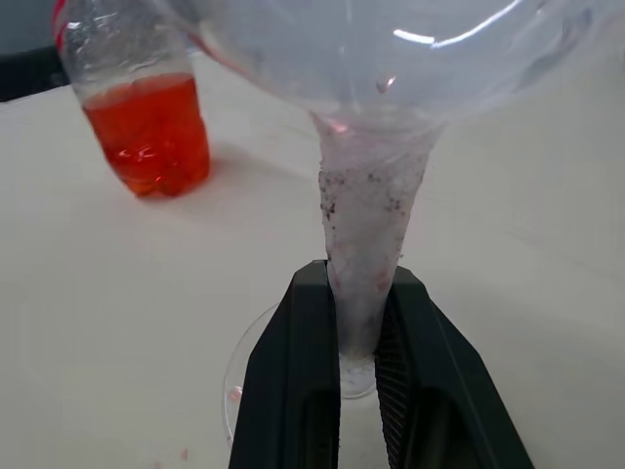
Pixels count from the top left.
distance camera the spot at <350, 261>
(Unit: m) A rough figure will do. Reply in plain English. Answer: From the look of it, the spot at <350, 261> is 0.07 metres from the camera.
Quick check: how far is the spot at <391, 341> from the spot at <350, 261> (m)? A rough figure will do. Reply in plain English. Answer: Between the spot at <391, 341> and the spot at <350, 261>, the distance is 0.02 metres.
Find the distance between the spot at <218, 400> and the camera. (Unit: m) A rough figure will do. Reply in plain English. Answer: The photo places the spot at <218, 400> at a depth of 0.15 metres.
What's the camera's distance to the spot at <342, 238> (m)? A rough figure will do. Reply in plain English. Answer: The spot at <342, 238> sits 0.06 metres from the camera.
